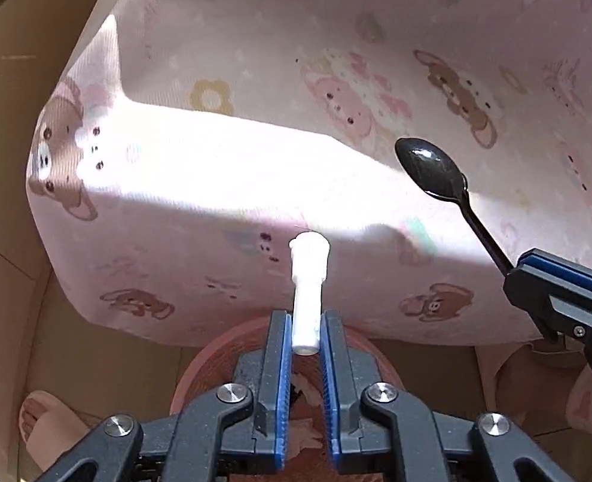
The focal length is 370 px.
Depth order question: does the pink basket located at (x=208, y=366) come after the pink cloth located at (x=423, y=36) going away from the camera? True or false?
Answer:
true
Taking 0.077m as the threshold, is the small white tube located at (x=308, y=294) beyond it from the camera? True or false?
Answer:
true
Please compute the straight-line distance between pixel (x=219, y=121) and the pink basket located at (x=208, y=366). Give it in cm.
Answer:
It comes to 25.0cm.
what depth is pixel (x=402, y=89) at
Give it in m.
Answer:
Looks like 0.229m.
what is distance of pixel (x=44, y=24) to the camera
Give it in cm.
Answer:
I'd estimate 33.0cm.
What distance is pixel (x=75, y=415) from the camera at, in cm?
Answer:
Roughly 43.9cm from the viewpoint.
